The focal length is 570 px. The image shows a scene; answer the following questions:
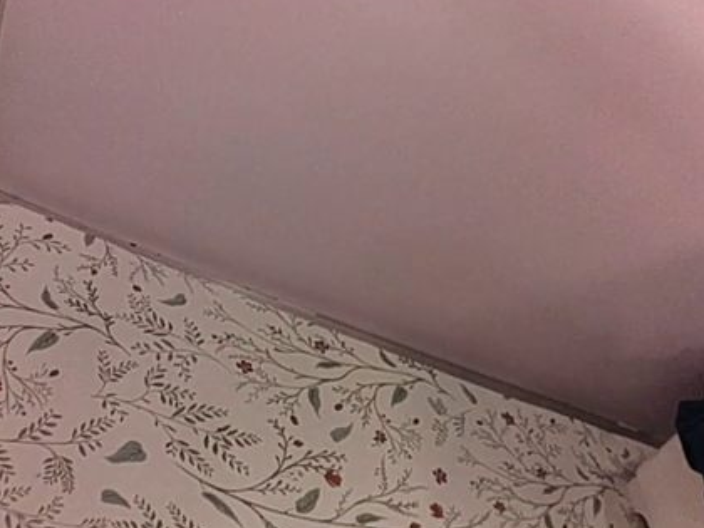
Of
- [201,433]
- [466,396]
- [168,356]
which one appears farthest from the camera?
[466,396]

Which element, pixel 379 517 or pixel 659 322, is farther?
pixel 659 322

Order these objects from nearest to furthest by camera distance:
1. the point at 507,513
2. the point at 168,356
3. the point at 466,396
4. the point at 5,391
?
the point at 5,391 < the point at 168,356 < the point at 507,513 < the point at 466,396

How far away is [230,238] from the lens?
55.3cm

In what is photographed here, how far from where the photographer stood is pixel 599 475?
0.628 metres

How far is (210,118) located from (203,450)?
276mm

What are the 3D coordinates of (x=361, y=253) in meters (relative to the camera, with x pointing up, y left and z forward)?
(0.010, -0.009, 0.564)

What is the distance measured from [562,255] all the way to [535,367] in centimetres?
17.1

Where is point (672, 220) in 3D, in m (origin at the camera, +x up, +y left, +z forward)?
(0.049, -0.332, 0.529)

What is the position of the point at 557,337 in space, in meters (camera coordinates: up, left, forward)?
(-0.085, -0.240, 0.634)

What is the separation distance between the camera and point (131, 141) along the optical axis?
1.596 ft

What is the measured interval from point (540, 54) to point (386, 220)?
209 millimetres

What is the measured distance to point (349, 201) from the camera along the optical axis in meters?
0.527

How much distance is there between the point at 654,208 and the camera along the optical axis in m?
0.522

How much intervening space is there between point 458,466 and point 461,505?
4.4 cm

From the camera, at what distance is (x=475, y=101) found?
0.463 meters

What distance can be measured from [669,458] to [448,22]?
1.782 ft

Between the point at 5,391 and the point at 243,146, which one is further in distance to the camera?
the point at 243,146

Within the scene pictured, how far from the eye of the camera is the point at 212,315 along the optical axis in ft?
1.735

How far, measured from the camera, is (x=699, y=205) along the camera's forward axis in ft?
1.692

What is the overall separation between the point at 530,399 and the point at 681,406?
19.1 cm

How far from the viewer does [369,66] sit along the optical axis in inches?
17.57

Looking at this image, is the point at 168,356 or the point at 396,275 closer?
the point at 168,356
